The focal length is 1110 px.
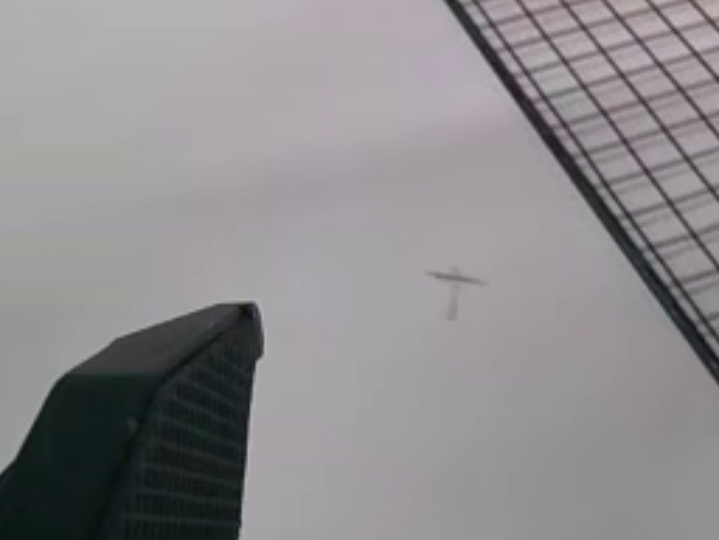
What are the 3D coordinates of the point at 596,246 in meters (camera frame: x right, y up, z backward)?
(0.060, 0.006, -0.276)

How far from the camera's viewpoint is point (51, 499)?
0.070 metres

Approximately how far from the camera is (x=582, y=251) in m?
0.276

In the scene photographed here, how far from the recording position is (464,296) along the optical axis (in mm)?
270

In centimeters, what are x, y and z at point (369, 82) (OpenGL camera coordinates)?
(0.3, 5.5, -32.7)

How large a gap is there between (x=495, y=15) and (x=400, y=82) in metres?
0.041

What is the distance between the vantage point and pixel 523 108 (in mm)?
310

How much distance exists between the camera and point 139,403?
3.03 inches

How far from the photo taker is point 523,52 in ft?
1.076

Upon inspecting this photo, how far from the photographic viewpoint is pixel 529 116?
0.307 meters

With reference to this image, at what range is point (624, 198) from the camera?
0.285 meters

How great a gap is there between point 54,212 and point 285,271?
0.222 feet

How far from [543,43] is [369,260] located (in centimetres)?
9.6

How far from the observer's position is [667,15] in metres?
0.334

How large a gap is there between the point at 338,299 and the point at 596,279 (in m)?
0.063

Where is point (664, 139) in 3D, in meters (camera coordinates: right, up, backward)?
(0.083, 0.036, -0.298)
